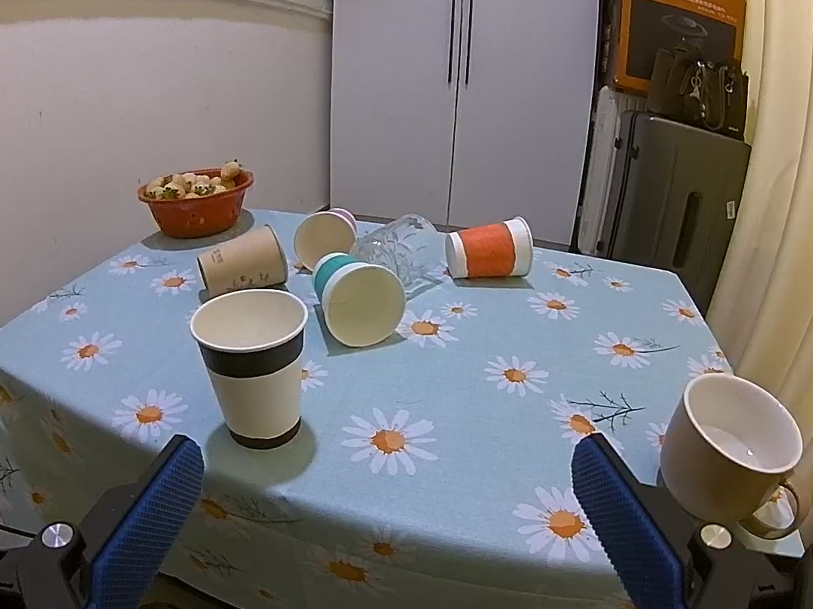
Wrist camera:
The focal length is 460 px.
Relative to the black-banded white paper cup seen at (249, 332), does the tan cup seen at (249, 261) belong to the background or the foreground of the shot? Answer in JSON.
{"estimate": "the background"}
If someone wrongly assumed the tan cup seen at (249, 261) and the black-banded white paper cup seen at (249, 332) were equally far from the camera, would they overestimate or underestimate how big the black-banded white paper cup seen at (249, 332) is compared with the tan cup seen at (249, 261)? Answer in JSON.
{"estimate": "overestimate"}
